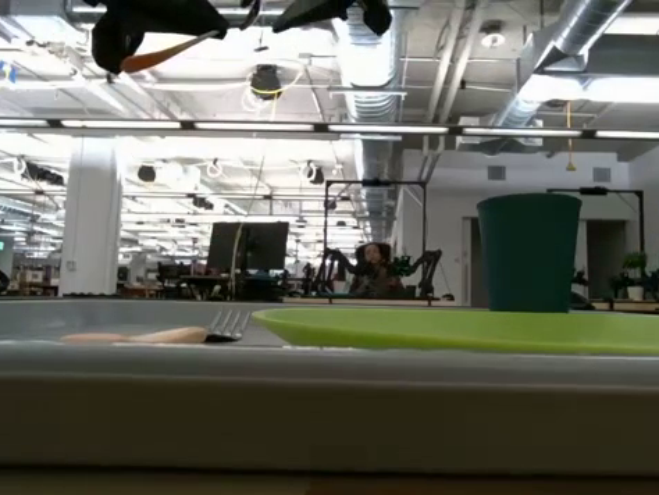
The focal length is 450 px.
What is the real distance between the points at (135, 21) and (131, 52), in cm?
7.5
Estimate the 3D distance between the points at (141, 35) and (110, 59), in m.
0.057
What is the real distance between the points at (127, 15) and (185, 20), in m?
0.048
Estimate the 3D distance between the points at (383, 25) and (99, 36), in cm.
25.6
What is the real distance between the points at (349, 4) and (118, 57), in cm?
21.8
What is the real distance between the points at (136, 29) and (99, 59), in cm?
6.2
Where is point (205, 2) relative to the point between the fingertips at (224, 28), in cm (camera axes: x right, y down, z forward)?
-1.2, -1.6, -1.4
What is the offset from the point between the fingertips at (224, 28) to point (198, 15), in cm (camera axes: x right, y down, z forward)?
-1.5, 0.0, -2.2
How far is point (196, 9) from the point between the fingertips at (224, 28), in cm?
2.7
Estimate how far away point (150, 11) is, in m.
0.375
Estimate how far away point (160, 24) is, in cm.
38.1
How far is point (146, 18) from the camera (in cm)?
37.5
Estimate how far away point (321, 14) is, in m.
0.435
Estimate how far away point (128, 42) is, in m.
0.436
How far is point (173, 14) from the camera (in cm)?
38.3
